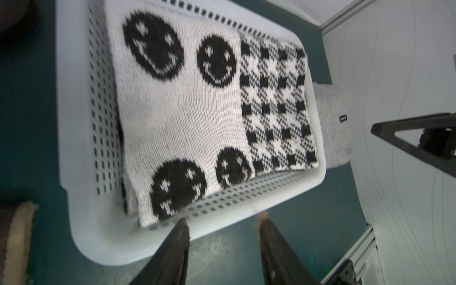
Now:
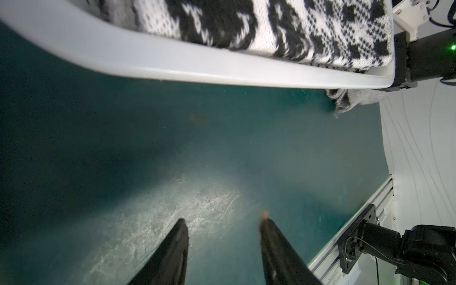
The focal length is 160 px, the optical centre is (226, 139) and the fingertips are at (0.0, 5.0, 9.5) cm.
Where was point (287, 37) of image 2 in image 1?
[230, 179]
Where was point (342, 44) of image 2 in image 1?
[281, 156]
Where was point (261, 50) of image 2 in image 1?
[212, 194]
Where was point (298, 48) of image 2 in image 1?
[240, 183]
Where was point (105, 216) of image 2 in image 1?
out of view
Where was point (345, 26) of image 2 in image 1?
[284, 142]
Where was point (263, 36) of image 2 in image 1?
[211, 189]
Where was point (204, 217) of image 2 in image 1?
out of view
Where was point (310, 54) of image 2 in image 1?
[253, 175]
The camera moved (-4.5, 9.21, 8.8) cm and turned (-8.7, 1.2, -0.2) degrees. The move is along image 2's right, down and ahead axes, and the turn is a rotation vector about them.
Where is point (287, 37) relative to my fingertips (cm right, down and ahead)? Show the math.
In image 1: (230, 179)
Lens distortion: small, but non-square pixels can throw off triangulation
Estimated depth ≈ 12.4 cm
Right of the camera ≈ 4.8 cm
Down from the camera ≈ -7.4 cm
Offset = (right, down, depth) - fingertips = (4.8, -7.4, 12.4) - (0.0, 5.0, 9.5) = (4.8, -12.4, 2.9) cm
If I closed now, would that point be between the fingertips? no
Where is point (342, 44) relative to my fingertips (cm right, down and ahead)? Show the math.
In image 1: (281, 156)
Lens distortion: small
Corrected for the turn = (281, 156) rotated by (8.7, -1.2, 0.2) degrees = (277, 132)
Disparity in y = 132 - 44 = 88 px
Pixels from centre = 132 - 139 = -7 px
Depth = (focal length × move down - pixels from centre × move ahead) / disparity = (160 × 9.21 - (-7) × 8.8) / 88 = (1473.6 - (-61.6)) / 88 = 1535.2 / 88 = 17.4 cm
Right of the camera ≈ 12.7 cm
Down from the camera ≈ -9.8 cm
Offset = (right, down, depth) - fingertips = (12.7, -9.8, 17.4) - (0.0, 5.0, 9.5) = (12.7, -14.8, 7.9) cm
If I closed now, would that point be between the fingertips? no
